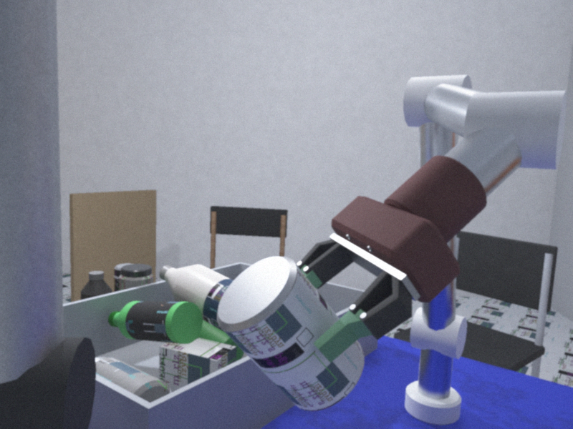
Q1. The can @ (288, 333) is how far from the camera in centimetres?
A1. approx. 33.9 cm

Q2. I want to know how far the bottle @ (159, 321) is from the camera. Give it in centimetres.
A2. approx. 79.9 cm

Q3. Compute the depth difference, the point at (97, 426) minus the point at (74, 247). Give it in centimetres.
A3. approx. -190.5 cm

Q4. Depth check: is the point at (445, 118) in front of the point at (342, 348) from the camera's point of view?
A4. no

